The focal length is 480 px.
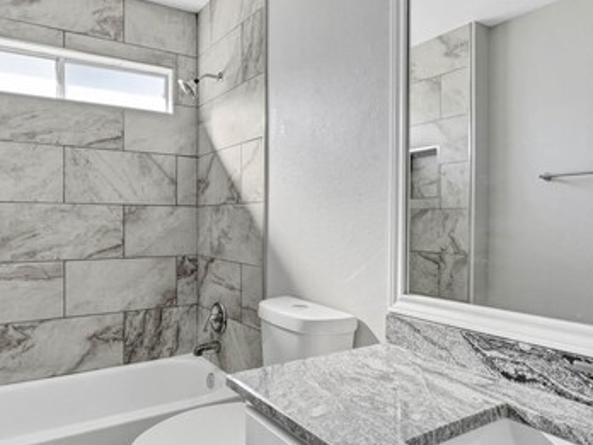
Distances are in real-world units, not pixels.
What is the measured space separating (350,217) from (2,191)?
1.90m

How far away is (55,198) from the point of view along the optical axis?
2.63m

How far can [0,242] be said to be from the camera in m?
2.51

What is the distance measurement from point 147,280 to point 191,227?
17.1 inches

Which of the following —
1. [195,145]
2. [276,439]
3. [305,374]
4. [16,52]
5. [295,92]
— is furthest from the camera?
[195,145]

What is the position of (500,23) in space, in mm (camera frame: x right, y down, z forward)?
(534, -523, 1291)

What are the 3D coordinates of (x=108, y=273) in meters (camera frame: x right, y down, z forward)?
(-1.10, 0.30, 2.79)

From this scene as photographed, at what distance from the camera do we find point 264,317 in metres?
1.91

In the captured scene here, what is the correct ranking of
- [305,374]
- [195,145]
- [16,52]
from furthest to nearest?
[195,145] > [16,52] > [305,374]

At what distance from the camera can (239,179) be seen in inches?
103

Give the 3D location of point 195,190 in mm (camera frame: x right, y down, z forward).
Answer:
(-659, -207, 3106)

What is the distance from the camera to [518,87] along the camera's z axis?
1.24 metres

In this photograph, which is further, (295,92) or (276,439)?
(295,92)

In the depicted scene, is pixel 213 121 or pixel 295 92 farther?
pixel 213 121

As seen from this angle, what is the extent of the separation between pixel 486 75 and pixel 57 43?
2350 millimetres

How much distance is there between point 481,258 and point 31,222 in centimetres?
232

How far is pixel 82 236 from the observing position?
8.91 ft

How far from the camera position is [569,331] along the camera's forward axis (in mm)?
1106

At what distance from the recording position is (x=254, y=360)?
7.87 ft

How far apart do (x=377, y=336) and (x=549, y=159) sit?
31.7 inches

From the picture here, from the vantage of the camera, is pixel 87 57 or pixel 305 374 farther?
pixel 87 57

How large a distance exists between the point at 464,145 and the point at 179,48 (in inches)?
88.8

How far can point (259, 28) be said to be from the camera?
7.92 feet
